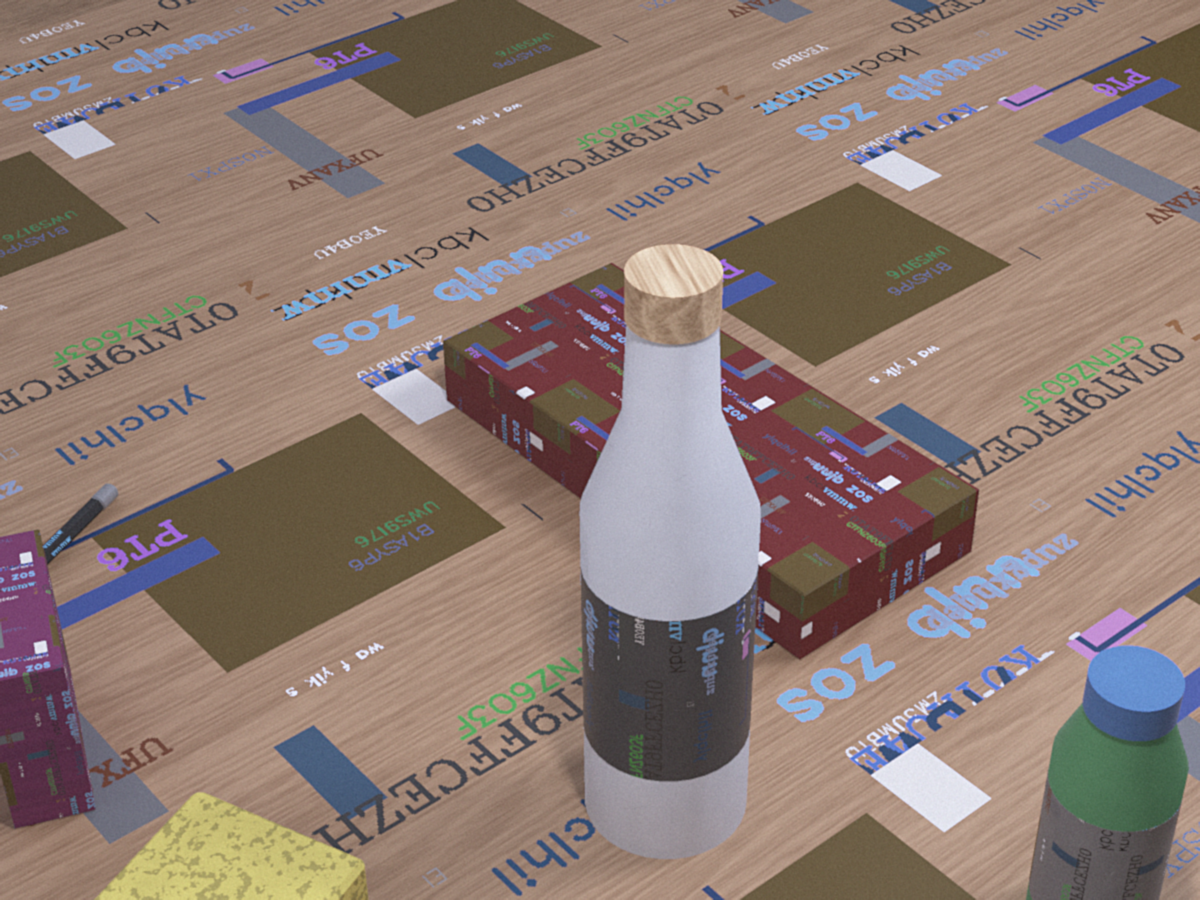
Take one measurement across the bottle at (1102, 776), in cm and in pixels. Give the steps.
Physical size ≈ 4.2 cm
Edges: (1049, 767), (1183, 790)
Apparent size = sqrt((1183 - 1049)^2 + (790 - 767)^2) = 136 px
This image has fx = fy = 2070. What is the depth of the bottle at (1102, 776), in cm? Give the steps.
Depth = focal length * physical size / apparent size = 2070 * 4.2 / 136 = 63.9 cm
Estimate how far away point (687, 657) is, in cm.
68.7
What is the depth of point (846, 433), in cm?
89.0
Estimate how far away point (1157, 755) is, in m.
0.65
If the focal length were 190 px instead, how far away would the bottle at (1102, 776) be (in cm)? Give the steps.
Depth = focal length * physical size / apparent size = 190 * 4.2 / 136 = 5.9 cm
